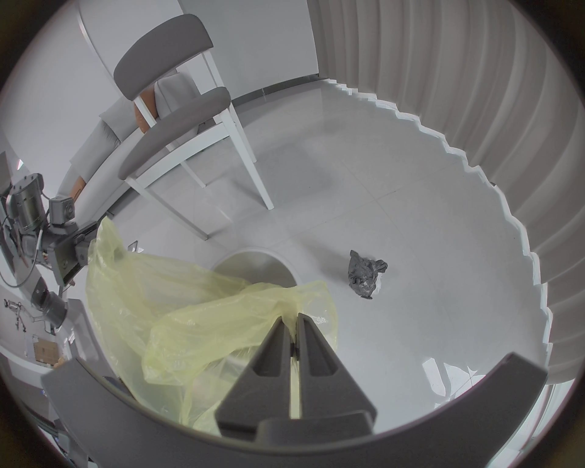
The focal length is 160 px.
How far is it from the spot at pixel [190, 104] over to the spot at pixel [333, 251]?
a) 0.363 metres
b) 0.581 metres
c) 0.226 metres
b
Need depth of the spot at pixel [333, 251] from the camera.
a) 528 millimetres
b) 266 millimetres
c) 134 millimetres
a
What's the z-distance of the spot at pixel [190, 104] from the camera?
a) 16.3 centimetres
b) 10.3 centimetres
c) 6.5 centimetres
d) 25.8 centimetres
d
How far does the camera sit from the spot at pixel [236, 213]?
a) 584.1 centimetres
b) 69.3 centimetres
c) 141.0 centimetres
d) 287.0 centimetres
b
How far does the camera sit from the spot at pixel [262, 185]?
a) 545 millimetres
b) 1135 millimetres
a
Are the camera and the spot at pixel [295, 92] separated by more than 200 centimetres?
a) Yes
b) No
b
